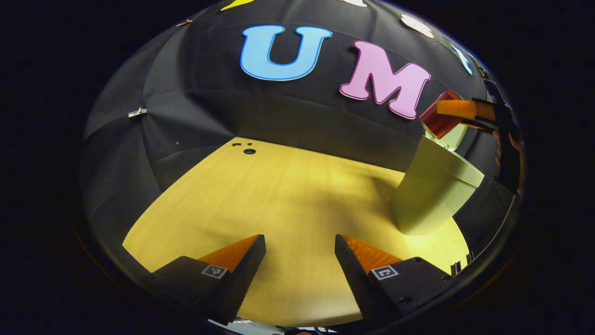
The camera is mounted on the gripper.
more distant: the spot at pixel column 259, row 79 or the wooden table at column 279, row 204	the spot at pixel column 259, row 79
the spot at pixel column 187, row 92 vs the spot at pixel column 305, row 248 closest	the spot at pixel column 305, row 248
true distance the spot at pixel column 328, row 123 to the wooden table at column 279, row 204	42.1cm
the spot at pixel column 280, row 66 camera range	42.2cm
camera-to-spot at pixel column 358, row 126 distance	55.7cm
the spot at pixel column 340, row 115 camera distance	54.1cm
